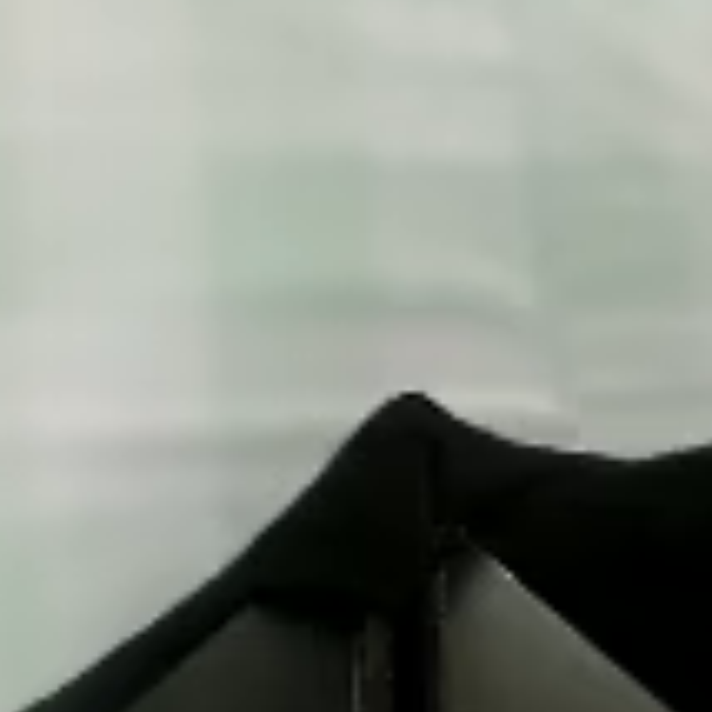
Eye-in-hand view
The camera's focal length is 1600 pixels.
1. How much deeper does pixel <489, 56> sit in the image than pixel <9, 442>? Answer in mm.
52 millimetres.
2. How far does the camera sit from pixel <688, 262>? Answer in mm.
377 millimetres.
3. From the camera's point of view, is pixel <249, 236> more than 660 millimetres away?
Nope.
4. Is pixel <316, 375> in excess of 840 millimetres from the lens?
Nope.
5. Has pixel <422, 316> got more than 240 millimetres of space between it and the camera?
Yep.
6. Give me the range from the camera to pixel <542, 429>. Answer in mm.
356 millimetres.
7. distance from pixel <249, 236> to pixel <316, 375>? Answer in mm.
34 millimetres.
